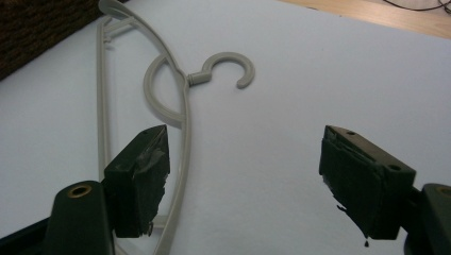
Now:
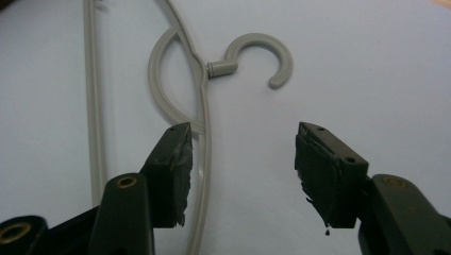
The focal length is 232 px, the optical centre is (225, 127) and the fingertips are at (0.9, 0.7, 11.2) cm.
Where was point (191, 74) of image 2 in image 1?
[177, 85]
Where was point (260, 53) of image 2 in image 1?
[229, 66]
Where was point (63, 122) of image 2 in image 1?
[77, 127]
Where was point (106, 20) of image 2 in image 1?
[113, 56]
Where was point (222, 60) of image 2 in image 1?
[200, 71]
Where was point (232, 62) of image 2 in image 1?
[207, 72]
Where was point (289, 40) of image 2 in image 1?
[251, 54]
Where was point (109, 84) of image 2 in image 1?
[114, 98]
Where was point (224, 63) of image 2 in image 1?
[201, 73]
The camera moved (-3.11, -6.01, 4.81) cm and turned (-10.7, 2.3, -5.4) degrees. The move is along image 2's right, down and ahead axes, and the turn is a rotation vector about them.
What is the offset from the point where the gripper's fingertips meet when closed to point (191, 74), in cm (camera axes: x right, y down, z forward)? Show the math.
Match in image 1: (177, 85)
Lens distortion: small
Without the rotation = (177, 85) rotated by (10.7, -2.3, 5.4) degrees = (171, 32)
Disparity in y = 32 - 74 = -42 px
Pixels from centre = 32 - 127 = -95 px
Depth = (focal length * move down - pixels from centre * move ahead) / disparity = (232 * (-6.01) - (-95) * 4.81) / (-42) = (-1394.32 - (-456.95)) / (-42) = -937.37 / (-42) = 22.3 cm
Right of the camera = (x - centre x) * depth / focal length = (191 - 225) * 22.3 / 232 = -3.3 cm
Down from the camera = (y - centre y) * depth / focal length = (74 - 127) * 22.3 / 232 = -5.1 cm
From the fingertips = (right, down, depth) - fingertips = (-3.3, -5.1, 22.3) - (0.9, 0.7, 11.2) = (-4.2, -5.8, 11.1) cm
Is that point where the fingertips would close? no
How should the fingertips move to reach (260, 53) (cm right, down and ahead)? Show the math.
Match in image 1: (229, 66)
Lens distortion: small
Without the rotation = (229, 66) rotated by (10.7, -2.3, 5.4) degrees = (228, 17)
Disparity in y = 17 - 53 = -36 px
Pixels from centre = 17 - 127 = -110 px
Depth = (focal length * move down - pixels from centre * move ahead) / disparity = (232 * (-6.01) - (-110) * 4.81) / (-36) = (-1394.32 - (-529.1)) / (-36) = -865.22 / (-36) = 24.0 cm
Right of the camera = (x - centre x) * depth / focal length = (260 - 225) * 24.0 / 232 = 3.6 cm
Down from the camera = (y - centre y) * depth / focal length = (53 - 127) * 24.0 / 232 = -7.7 cm
From the fingertips = (right, down, depth) - fingertips = (3.6, -7.7, 24.0) - (0.9, 0.7, 11.2) = (2.7, -8.4, 12.8) cm
Is that point where the fingertips would close? no
